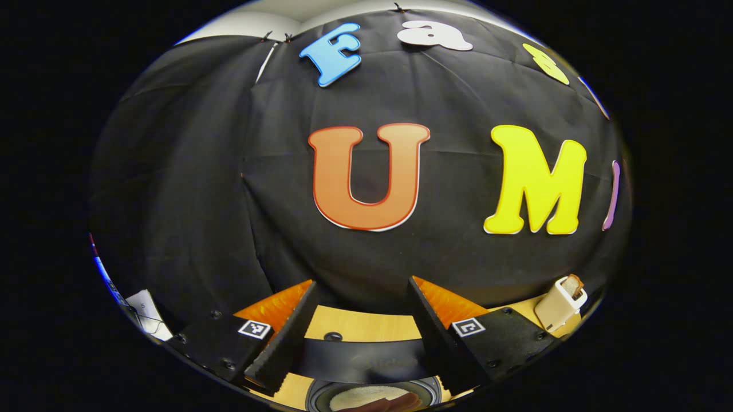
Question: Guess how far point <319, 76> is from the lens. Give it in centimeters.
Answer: 40.0 centimeters

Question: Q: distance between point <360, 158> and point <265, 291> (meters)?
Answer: 0.644 meters

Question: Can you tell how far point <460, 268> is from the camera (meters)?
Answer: 0.368 meters

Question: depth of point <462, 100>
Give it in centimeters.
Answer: 28.9 centimeters

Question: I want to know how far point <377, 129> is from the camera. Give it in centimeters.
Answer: 37.4 centimeters

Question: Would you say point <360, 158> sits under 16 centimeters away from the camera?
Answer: no

